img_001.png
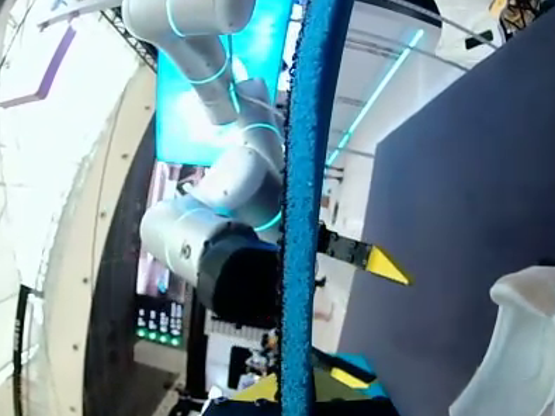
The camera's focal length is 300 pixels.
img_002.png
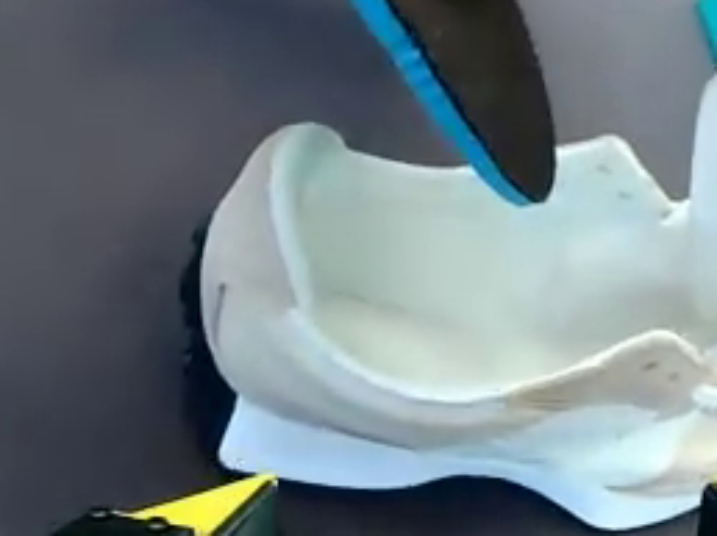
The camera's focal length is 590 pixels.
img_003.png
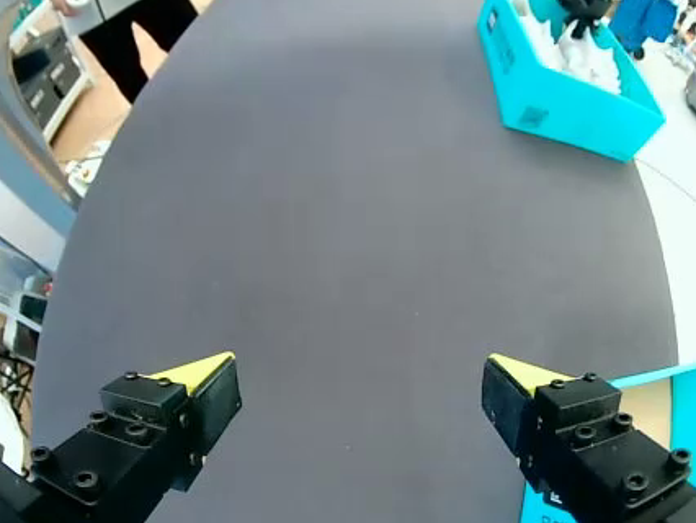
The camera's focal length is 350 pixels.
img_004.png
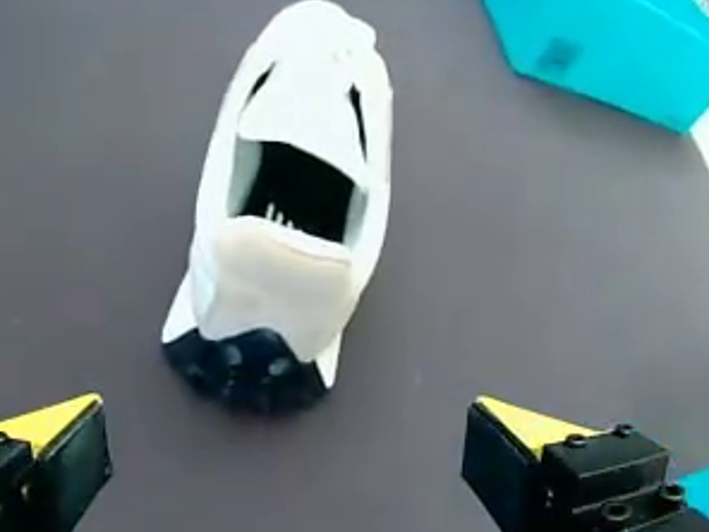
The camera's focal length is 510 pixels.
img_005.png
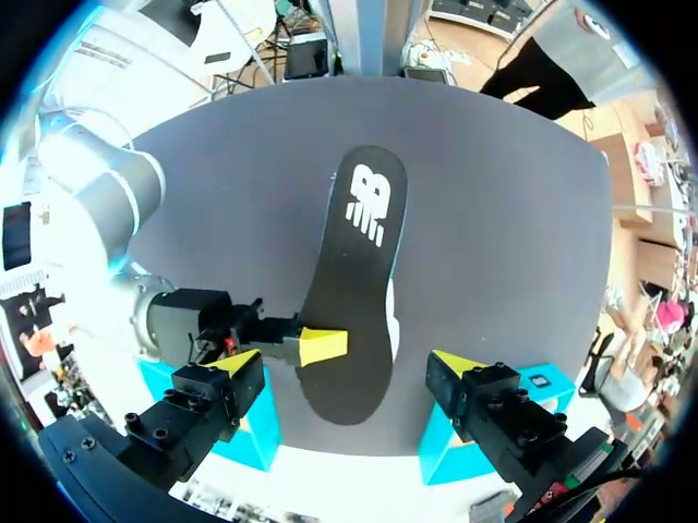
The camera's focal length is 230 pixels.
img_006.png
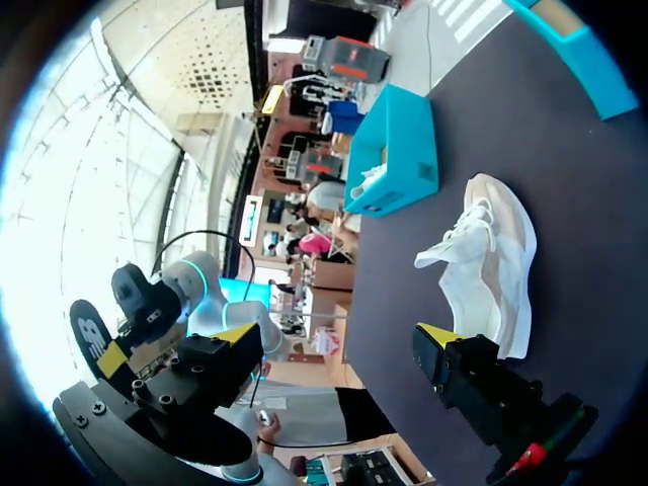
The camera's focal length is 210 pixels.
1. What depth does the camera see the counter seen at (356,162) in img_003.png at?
1.5 ft
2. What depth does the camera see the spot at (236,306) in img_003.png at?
1.2 ft
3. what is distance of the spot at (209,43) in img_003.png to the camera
1.8 ft
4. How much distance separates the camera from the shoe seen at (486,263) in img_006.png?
0.6 ft
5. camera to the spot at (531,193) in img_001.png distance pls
0.8 ft
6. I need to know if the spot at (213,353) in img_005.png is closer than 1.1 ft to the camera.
Yes
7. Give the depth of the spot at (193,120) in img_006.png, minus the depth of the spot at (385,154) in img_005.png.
14.5 ft
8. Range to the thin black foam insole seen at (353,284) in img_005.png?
0.6 ft
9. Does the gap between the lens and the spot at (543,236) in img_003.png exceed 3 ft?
No
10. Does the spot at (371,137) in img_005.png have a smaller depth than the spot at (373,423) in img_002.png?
No
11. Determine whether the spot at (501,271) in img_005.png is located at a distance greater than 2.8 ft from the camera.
No
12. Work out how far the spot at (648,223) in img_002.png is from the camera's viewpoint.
0.6 ft
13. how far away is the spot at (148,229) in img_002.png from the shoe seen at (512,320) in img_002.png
0.6 ft
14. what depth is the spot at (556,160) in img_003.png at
1.6 ft
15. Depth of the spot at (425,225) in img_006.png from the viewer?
1.6 ft
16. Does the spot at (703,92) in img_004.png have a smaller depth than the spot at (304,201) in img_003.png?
No
